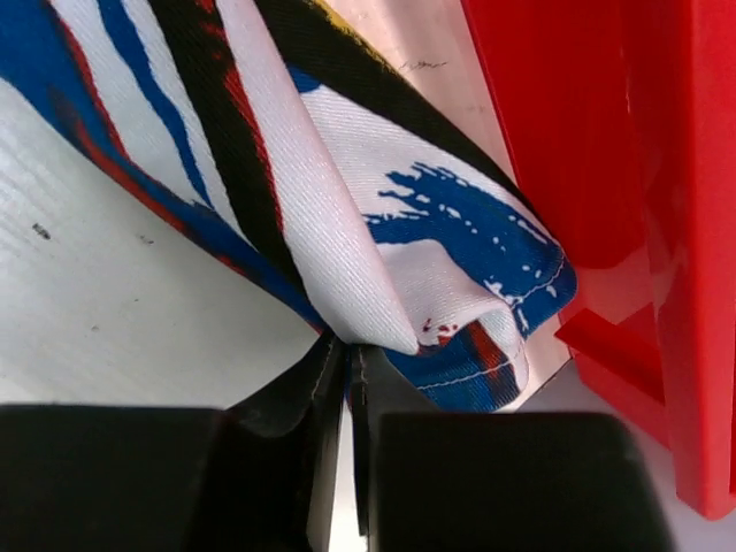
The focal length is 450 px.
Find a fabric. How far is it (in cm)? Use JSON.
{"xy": [248, 117], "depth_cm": 9.8}
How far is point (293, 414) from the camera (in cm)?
7.5
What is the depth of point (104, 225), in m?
0.11
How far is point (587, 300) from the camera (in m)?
0.17
